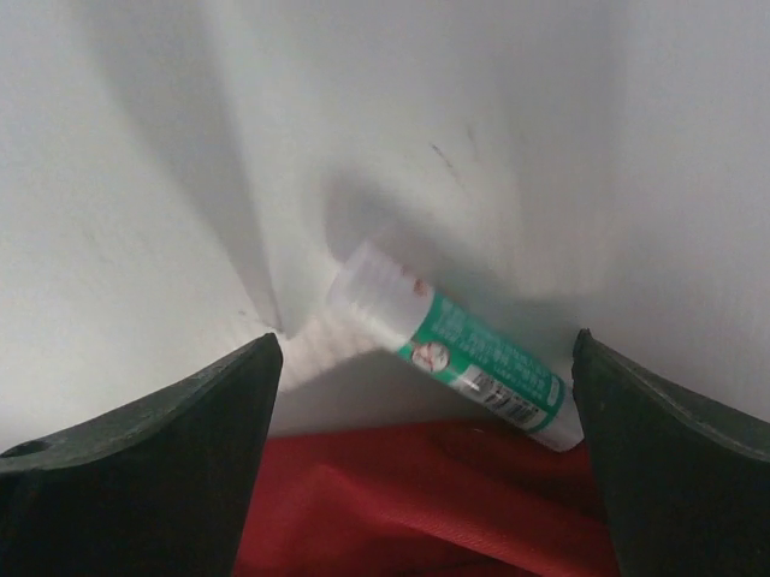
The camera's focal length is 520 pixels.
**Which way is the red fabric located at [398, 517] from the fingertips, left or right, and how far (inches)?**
Left: 0.3 inches

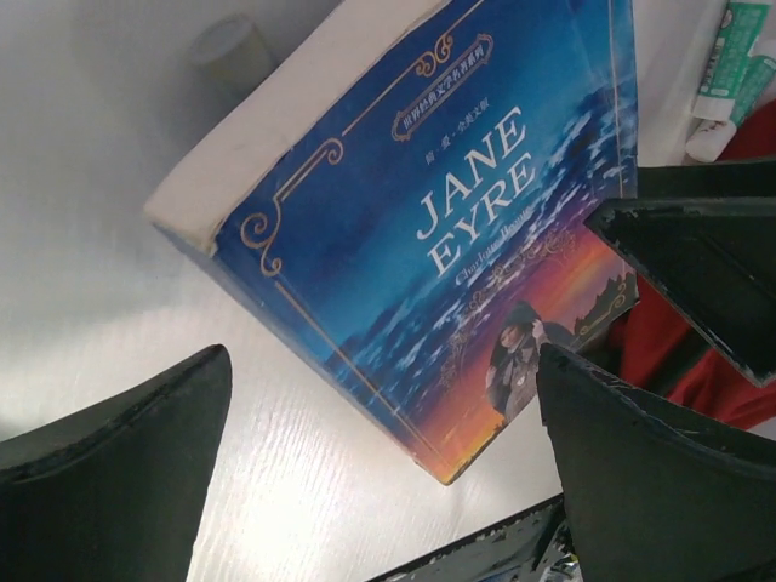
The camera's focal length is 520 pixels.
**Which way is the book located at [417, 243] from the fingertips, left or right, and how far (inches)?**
Right: 0.4 inches

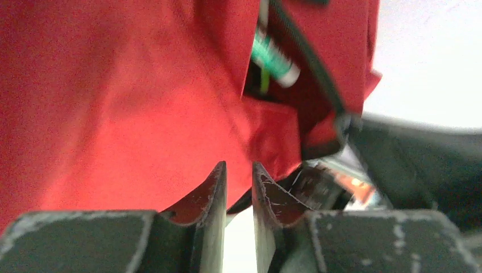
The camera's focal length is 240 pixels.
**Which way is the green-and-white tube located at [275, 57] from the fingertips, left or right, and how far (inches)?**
Right: 1.0 inches

